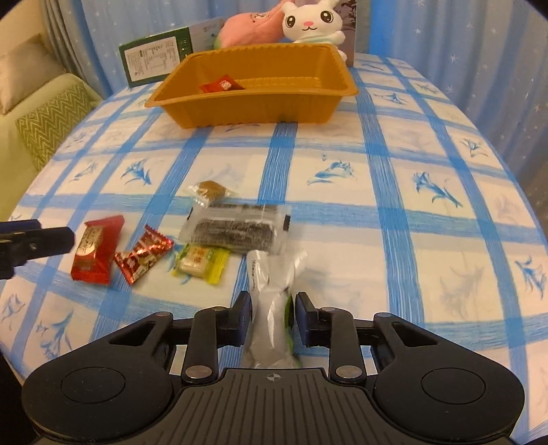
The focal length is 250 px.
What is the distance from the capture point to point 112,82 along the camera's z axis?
98.1cm

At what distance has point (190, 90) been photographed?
36.9cm

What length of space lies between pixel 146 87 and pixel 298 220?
0.54 metres

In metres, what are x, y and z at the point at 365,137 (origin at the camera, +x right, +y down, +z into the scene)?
(0.118, -0.127, 0.295)

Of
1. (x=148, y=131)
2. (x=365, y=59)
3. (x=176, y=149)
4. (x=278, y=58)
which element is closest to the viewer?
(x=176, y=149)

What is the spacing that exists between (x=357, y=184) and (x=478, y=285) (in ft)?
0.51

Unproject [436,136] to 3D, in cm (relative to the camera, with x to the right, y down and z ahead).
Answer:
(23.8, -14.6, 29.7)

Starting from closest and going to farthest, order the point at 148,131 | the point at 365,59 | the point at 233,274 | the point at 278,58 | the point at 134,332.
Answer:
the point at 134,332
the point at 233,274
the point at 148,131
the point at 278,58
the point at 365,59

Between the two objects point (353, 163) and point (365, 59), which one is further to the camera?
point (365, 59)

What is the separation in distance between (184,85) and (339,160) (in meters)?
0.28

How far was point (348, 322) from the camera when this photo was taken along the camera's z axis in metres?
0.08

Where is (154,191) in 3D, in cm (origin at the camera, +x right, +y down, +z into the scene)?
(-13.1, -5.0, 25.9)

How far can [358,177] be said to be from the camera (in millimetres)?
251

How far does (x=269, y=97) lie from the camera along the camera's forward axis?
278 millimetres

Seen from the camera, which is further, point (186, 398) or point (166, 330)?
point (166, 330)

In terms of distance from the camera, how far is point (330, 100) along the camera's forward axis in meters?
0.28

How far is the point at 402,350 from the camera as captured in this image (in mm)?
61

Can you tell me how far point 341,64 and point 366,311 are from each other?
0.33 m

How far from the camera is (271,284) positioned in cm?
13.6

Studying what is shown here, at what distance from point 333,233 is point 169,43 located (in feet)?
1.80

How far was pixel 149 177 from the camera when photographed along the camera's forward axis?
27.4cm

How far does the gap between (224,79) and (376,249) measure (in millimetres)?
353
